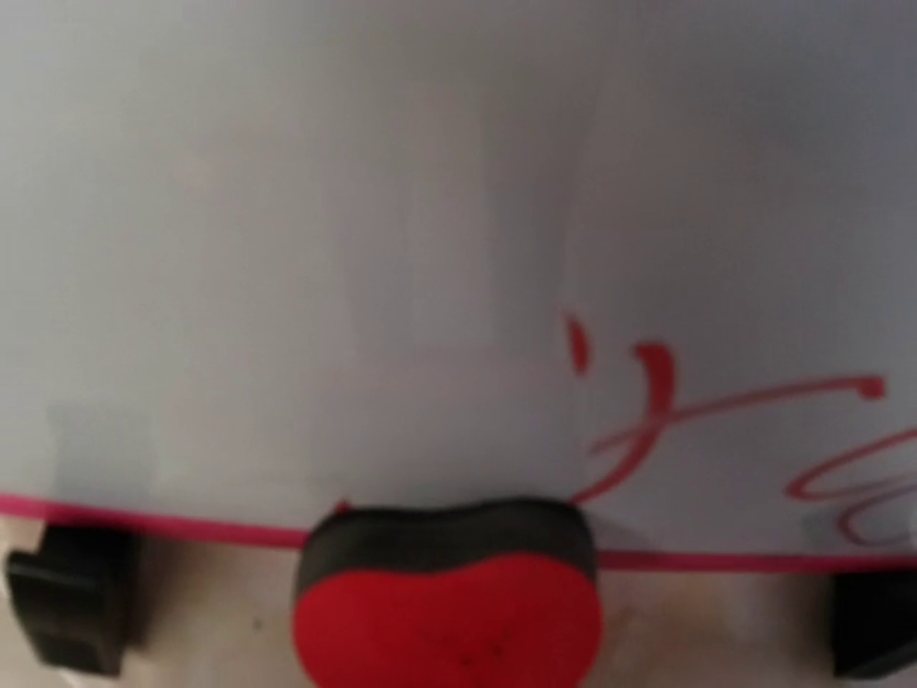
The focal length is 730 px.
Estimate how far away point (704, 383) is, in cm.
7.4
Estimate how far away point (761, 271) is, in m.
0.06
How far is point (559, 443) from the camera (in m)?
0.08
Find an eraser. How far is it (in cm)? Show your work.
Location: (446, 595)
Edges: (294, 593), (598, 593)
Apparent size = 598 - 294 = 304 px
Actual size ≈ 3.5 cm
Depth = focal length * actual size / apparent size = 730 * 3.5 / 304 = 8.4 cm
